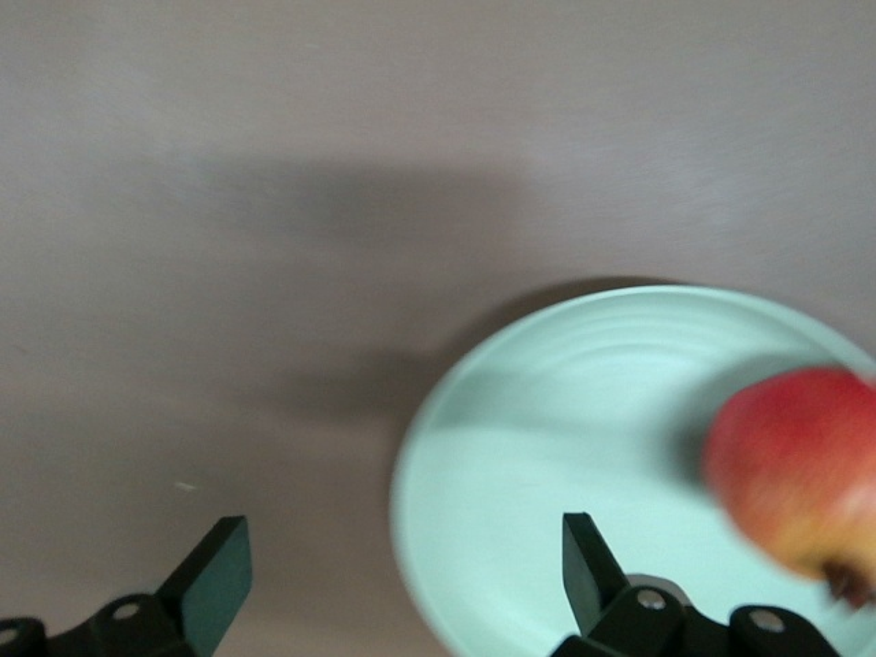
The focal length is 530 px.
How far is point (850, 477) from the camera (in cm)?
17.4
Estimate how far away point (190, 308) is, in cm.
27.5
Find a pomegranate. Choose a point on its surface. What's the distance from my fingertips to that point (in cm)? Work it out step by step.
Where the fingertips would meet: at (406, 523), depth: about 16.4 cm
Pomegranate: at (801, 467), depth: about 18.4 cm
Forward = object depth - fingertip depth = 18.4 - 16.4 = 2.0 cm
Right of the fingertips: about 13.7 cm
Down from the fingertips: about -1.2 cm
Distance = sqrt(forward^2 + right^2 + down^2) = sqrt(2.0^2 + 13.7^2 + (-1.2)^2) = 13.9 cm
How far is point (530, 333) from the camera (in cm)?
22.9
